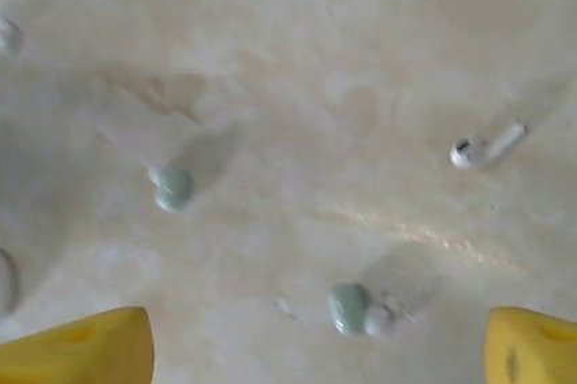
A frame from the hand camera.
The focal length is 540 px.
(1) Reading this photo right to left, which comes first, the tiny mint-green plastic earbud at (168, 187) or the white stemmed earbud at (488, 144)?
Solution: the white stemmed earbud
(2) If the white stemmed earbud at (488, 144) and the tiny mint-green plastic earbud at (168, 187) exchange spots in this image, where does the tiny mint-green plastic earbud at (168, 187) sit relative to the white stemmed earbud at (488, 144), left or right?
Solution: right
